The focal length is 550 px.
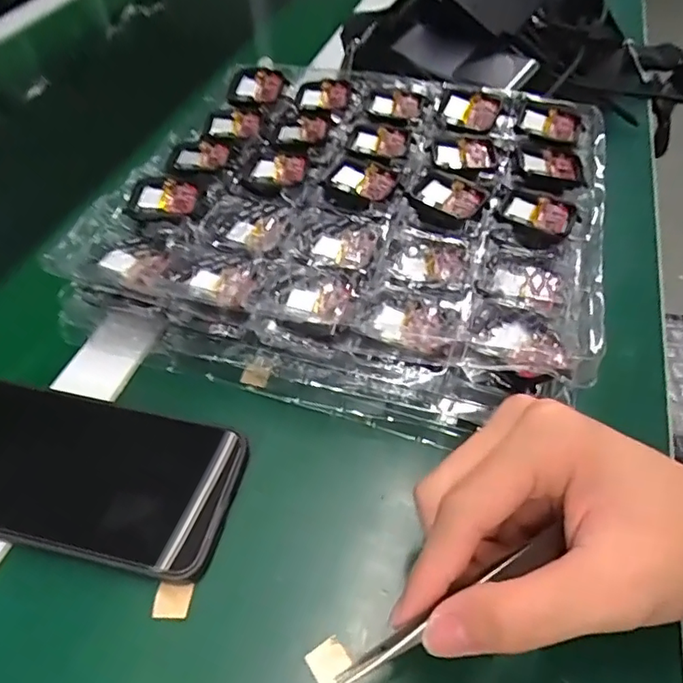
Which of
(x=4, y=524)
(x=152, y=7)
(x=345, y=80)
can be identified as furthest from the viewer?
(x=152, y=7)

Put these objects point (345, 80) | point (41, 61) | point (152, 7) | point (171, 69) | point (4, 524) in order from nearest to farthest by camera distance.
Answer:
point (4, 524), point (345, 80), point (41, 61), point (152, 7), point (171, 69)

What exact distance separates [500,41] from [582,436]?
1.299 feet

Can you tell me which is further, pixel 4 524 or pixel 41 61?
pixel 41 61

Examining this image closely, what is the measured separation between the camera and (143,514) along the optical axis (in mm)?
256

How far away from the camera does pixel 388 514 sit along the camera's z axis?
267 millimetres

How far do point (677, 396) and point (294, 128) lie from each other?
92.9cm

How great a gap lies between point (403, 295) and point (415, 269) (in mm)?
21

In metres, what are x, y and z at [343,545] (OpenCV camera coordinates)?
(0.001, 0.096, 0.258)

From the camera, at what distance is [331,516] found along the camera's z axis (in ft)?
0.88

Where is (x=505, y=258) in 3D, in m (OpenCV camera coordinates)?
(0.093, -0.047, 0.312)

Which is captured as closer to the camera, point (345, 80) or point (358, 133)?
point (358, 133)

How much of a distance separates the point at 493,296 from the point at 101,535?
0.22 meters

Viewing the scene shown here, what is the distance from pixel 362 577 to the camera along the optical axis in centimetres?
24.8

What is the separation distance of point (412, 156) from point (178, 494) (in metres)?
0.26

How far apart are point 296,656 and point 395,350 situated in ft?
0.47

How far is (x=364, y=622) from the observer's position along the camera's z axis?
235mm

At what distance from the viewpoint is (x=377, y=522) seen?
0.868 ft

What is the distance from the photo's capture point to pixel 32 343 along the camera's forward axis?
1.257 ft

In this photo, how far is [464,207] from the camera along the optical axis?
1.095 feet

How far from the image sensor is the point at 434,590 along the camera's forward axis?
0.647 ft

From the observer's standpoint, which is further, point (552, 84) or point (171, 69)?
point (171, 69)

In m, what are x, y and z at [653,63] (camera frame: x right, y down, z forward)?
(0.300, -0.267, 0.525)
